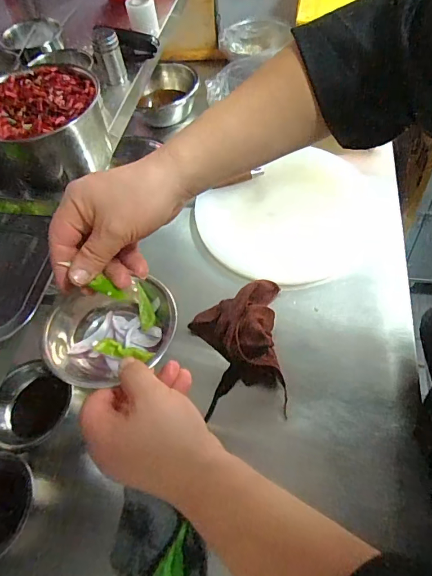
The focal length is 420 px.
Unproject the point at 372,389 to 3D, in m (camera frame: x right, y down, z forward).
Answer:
(0.246, 0.154, 0.672)

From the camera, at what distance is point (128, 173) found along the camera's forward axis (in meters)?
0.349

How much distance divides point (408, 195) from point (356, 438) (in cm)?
71.5

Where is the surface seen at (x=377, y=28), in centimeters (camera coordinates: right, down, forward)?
(13.2, -21.0, 30.3)

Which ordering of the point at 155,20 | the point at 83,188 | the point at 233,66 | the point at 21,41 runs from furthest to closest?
the point at 233,66 → the point at 155,20 → the point at 21,41 → the point at 83,188

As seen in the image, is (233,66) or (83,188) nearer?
(83,188)

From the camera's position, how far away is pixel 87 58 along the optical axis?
598mm

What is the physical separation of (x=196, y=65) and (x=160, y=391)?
111.7 cm

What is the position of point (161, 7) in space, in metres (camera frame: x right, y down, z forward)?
(-0.121, -0.612, 0.831)

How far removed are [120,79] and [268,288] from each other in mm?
440

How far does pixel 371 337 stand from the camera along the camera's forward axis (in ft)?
2.335

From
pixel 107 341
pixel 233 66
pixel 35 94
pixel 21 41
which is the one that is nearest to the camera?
pixel 107 341

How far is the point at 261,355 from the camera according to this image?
2.198 feet

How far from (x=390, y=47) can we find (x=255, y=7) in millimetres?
1234

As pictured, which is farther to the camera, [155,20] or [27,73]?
[155,20]

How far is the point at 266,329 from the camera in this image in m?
0.687

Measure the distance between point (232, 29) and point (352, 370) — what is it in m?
0.982

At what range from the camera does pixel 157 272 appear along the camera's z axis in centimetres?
84.1

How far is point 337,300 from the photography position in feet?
2.468

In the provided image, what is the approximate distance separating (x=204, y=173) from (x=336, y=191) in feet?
1.755

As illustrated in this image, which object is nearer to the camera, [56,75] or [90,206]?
[90,206]

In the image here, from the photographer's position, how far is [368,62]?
31.8cm

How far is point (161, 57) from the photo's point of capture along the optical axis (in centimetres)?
114.8
